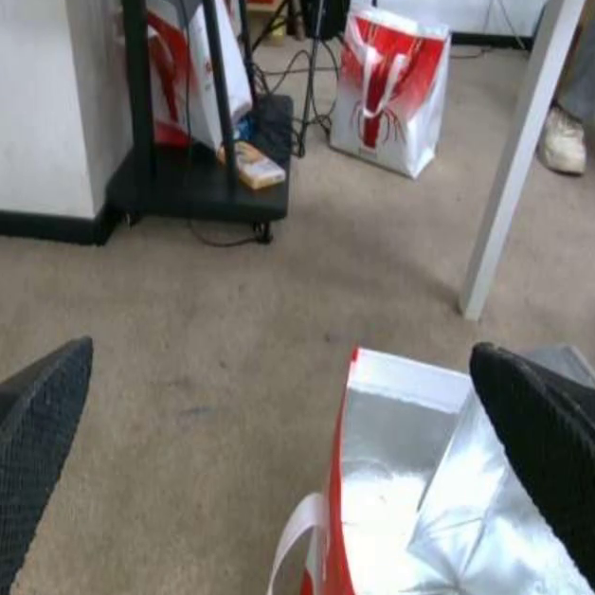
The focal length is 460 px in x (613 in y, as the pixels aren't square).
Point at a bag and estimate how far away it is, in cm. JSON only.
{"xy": [386, 120], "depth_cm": 130.3}
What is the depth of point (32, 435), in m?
0.088
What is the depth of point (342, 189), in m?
1.270
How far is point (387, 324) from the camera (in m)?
0.895
